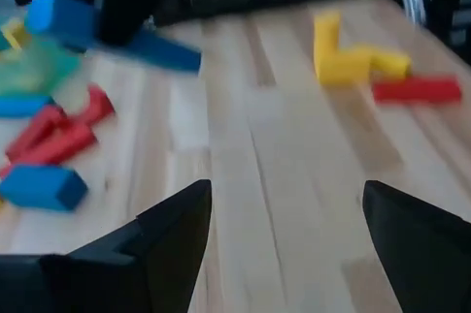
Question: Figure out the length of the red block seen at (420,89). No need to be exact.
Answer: Maybe 9 cm.

